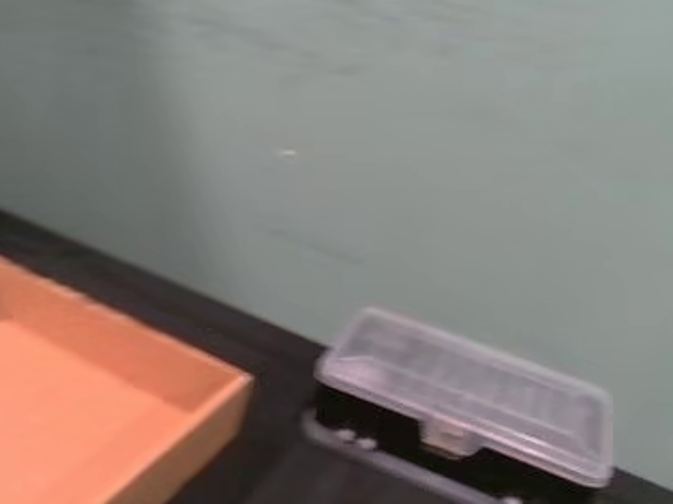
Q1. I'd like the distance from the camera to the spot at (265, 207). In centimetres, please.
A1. 82.1

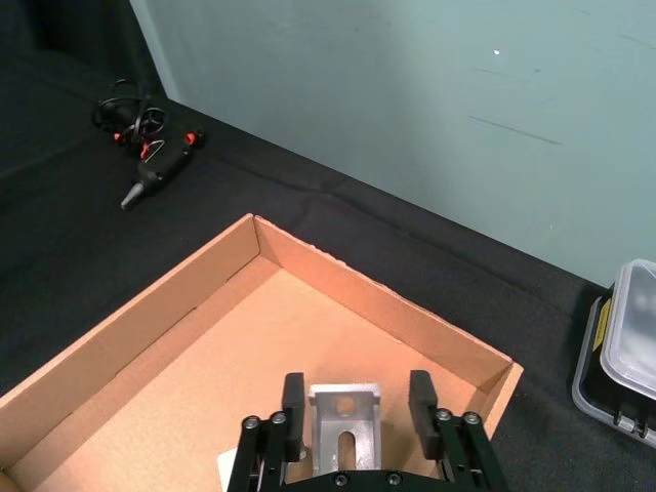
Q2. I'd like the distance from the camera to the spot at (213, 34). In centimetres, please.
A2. 80.4

